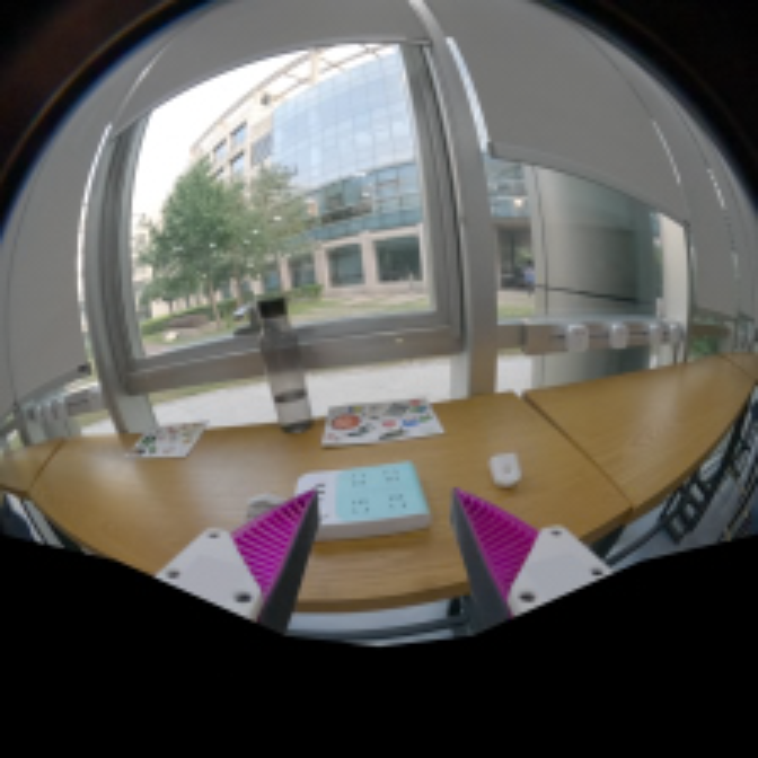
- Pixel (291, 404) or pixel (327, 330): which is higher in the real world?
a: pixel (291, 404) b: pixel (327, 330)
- b
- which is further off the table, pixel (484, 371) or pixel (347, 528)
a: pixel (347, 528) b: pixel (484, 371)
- b
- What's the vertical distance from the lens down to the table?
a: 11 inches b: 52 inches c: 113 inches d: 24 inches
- a
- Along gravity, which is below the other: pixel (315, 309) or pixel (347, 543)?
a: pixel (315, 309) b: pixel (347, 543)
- b
